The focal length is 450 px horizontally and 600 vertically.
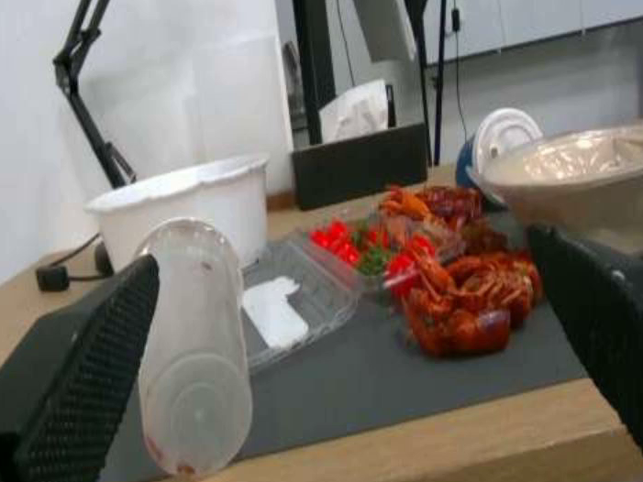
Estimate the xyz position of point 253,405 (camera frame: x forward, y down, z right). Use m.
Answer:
(0.281, 0.077, -0.042)

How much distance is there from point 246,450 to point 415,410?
94 mm

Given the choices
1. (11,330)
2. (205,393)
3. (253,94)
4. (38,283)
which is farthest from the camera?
(253,94)

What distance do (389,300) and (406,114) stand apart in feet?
8.76

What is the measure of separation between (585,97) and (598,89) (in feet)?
0.31

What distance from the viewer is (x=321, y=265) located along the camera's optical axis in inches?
15.75

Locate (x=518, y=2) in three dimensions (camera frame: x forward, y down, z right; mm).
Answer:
(2562, -1035, 1143)

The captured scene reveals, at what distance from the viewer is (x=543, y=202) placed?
1.053ft

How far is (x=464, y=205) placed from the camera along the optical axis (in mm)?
483

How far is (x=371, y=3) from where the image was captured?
1.43m

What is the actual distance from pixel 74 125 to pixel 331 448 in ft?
2.49

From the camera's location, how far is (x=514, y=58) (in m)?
2.97

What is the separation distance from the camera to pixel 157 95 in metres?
0.79

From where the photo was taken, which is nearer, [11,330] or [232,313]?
[232,313]

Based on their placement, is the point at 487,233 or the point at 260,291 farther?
the point at 260,291

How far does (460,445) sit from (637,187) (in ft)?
0.65

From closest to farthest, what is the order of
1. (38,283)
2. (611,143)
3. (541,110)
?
(611,143), (38,283), (541,110)

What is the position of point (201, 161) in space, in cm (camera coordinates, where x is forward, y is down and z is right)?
(81.4, -10.9, -21.9)

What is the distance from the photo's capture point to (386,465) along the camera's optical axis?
22.0 centimetres

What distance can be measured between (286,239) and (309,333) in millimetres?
168

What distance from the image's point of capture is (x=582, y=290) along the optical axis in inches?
3.88

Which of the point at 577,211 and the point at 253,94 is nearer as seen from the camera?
the point at 577,211

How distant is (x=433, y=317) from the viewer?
0.29 m
